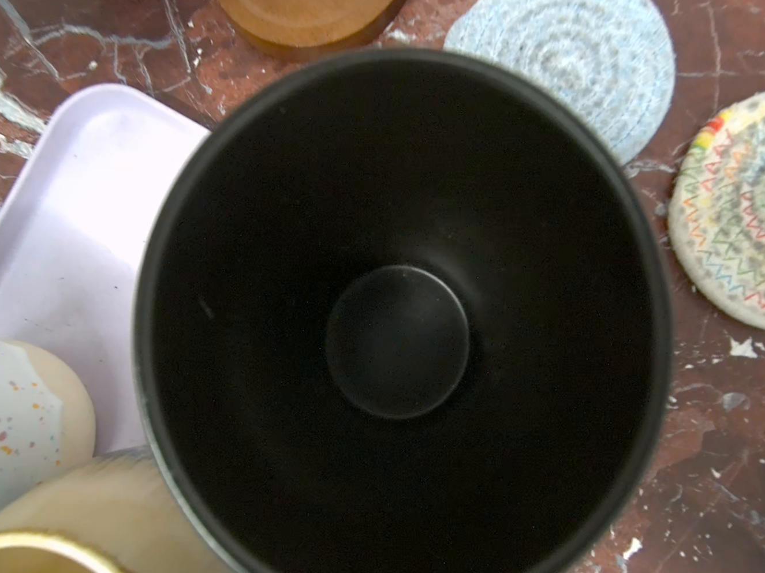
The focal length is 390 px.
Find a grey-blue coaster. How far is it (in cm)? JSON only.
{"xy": [571, 27], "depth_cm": 18.9}
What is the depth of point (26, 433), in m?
0.15
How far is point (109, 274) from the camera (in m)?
0.20
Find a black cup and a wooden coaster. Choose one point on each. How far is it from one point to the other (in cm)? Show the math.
Black cup: at (401, 310), depth ≈ 15.1 cm
Wooden coaster: at (305, 12), depth ≈ 19.7 cm
Offset in the image plane ≈ 14.8 cm
Depth offset = 19.7 - 15.1 = 4.6 cm
Total distance = √(offset in the image plane² + depth offset²) = √(14.8² + 4.6²) = 15.5 cm
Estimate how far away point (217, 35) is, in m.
0.21
